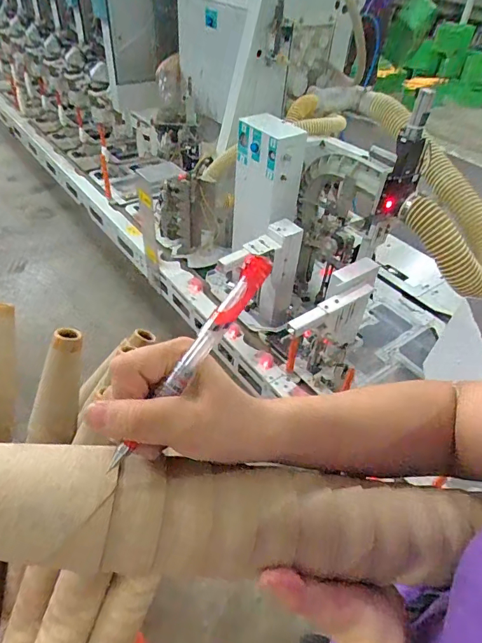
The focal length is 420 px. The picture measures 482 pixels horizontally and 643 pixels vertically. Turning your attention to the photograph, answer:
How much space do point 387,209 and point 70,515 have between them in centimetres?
110.6

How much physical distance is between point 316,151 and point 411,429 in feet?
3.961

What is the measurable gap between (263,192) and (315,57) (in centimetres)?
75.4

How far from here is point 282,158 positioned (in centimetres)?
128.3

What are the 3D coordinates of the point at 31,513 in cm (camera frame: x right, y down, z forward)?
(-11.0, 10.1, 22.2)

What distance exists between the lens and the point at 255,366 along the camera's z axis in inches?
51.72

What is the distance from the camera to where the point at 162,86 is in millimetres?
2060

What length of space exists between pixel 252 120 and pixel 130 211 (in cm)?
94.2

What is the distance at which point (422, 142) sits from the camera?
3.433ft

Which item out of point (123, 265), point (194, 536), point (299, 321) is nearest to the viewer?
point (194, 536)

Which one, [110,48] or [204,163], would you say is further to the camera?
[110,48]

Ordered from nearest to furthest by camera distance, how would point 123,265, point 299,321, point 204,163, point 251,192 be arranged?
point 299,321, point 251,192, point 204,163, point 123,265

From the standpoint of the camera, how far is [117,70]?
233.1cm

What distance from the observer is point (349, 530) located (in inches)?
11.11

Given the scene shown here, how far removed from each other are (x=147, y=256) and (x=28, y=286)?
2.672 ft

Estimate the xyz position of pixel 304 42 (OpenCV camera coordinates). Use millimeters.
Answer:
(259, -1130, 1708)

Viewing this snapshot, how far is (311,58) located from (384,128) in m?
0.417

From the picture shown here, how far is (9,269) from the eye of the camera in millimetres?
2247

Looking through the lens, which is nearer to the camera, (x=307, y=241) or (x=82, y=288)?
(x=307, y=241)

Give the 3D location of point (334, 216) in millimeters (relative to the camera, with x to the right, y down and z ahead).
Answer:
(303, -340, 1361)

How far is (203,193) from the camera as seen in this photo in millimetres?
1638

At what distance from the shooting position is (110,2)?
2.267 metres

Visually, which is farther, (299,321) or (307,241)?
(307,241)
